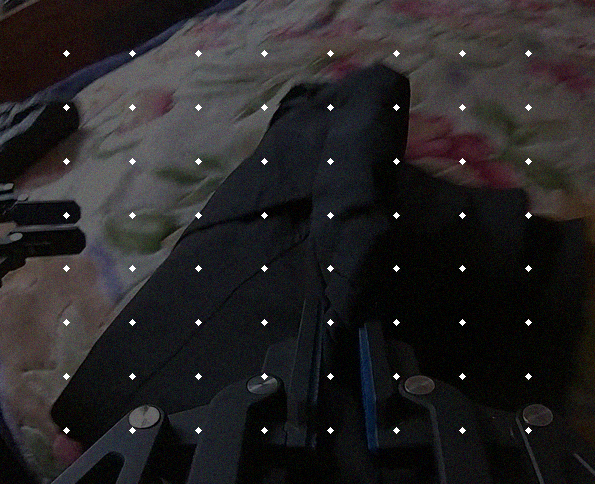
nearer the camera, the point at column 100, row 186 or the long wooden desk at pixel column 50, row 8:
the point at column 100, row 186
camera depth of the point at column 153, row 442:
6.4cm
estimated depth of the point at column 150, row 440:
6.4cm
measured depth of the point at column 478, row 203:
27.8cm
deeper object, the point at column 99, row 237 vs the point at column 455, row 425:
the point at column 99, row 237
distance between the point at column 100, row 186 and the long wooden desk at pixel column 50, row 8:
103.2cm
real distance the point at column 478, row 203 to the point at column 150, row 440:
28.3cm
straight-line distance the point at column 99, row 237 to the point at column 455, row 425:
36.5cm
